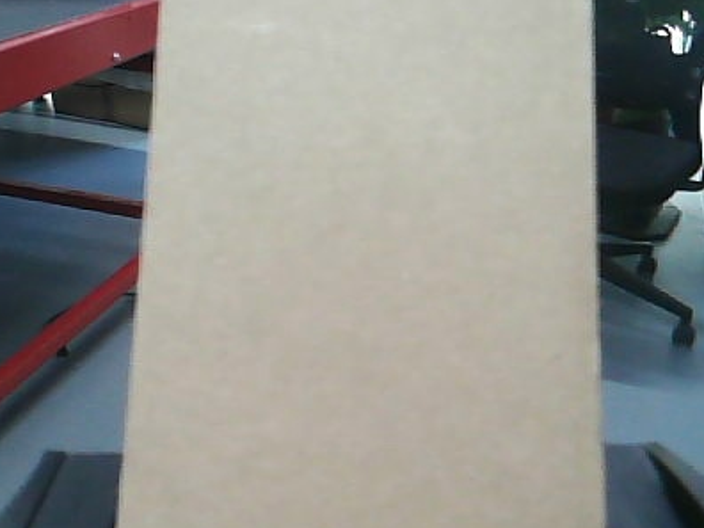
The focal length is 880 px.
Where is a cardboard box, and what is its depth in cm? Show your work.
Location: (360, 315)
Opposite edges: (141, 295), (598, 295)
Span in pixels = 598 − 141 = 457 px
Physical span ≈ 4.4 cm
Distance = focal length × physical span ÷ span in pixels = 880 × 4.4 ÷ 457 = 8.5 cm
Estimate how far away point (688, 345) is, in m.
2.10
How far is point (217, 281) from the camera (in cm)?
8.4
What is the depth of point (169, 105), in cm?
8.7
